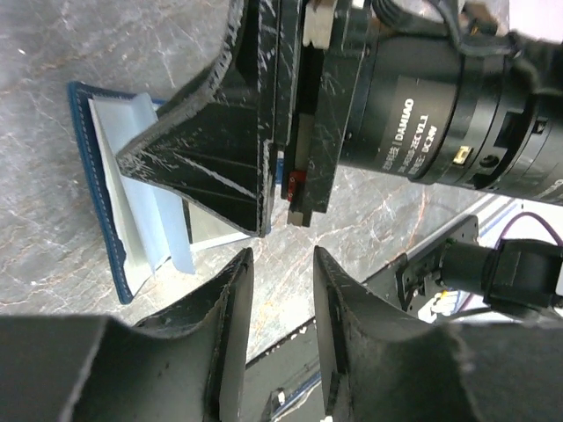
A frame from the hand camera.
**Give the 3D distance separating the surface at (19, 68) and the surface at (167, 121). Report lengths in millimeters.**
About 108 millimeters.

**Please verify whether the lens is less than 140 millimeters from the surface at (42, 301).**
no

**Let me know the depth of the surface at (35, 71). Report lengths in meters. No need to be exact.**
It's roughly 0.18 meters from the lens.

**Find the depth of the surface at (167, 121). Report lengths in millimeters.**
I'd say 134 millimeters.

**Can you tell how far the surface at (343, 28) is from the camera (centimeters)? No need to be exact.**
Depth: 9 centimeters.

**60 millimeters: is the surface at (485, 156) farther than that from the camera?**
yes

